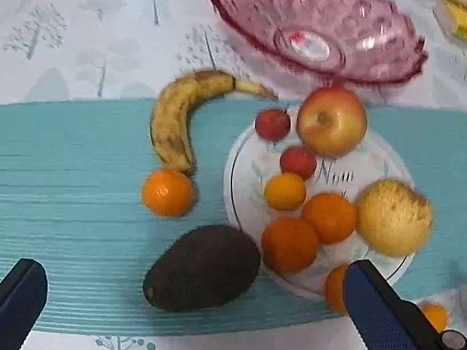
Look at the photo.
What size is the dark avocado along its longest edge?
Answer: 8.3 centimetres
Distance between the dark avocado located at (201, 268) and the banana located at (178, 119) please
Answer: 14.2 centimetres
